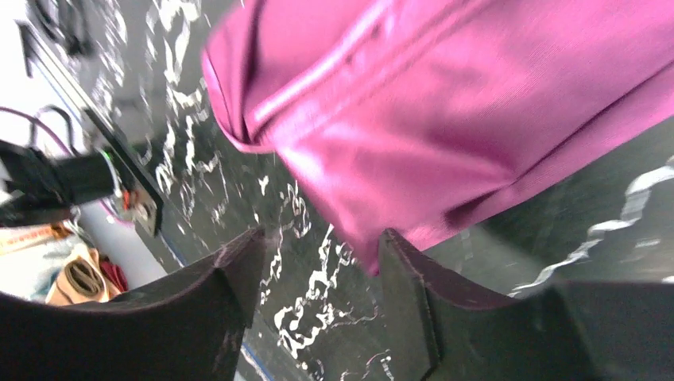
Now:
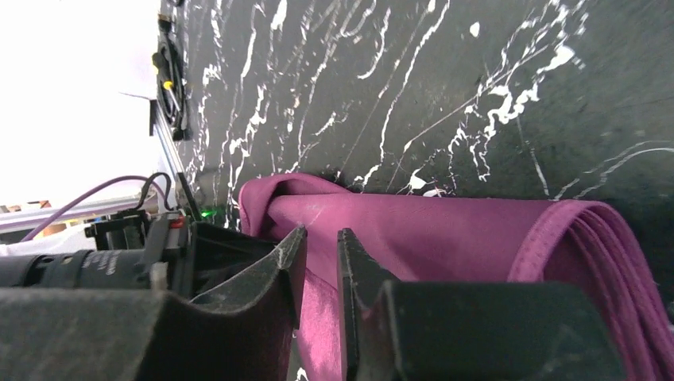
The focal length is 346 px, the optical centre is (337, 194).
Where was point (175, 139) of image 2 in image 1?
[70, 54]
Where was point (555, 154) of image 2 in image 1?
out of view
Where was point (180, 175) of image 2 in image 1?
[88, 108]
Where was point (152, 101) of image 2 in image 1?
[22, 27]
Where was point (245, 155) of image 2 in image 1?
[191, 14]
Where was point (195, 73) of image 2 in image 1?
out of view
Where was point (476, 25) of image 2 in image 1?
out of view
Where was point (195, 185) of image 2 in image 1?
[114, 110]
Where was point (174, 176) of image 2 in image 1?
[78, 117]
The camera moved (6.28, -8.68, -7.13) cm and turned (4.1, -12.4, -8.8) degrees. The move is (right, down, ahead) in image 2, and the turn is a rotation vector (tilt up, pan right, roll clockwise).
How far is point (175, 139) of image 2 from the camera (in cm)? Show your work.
Match in image 1: (70, 54)
Lens distortion: small
Corrected for the turn = (70, 54) rotated by (-4.1, 12.4, 8.8) degrees = (197, 68)
Disparity in y = 68 − 139 = -71 px
Pixels from centre = 68 − 194 = -126 px
Depth = (focal length × move down − pixels from centre × move ahead) / disparity = (346 × (-8.68) − (-126) × (-7.13)) / (-71) = (-3003.28 − 898.38) / (-71) = -3901.66 / (-71) = 55.0 cm
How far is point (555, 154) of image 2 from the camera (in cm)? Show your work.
Match in image 1: out of view, so can't triangulate
Depth by eye ≈ 12.4 cm
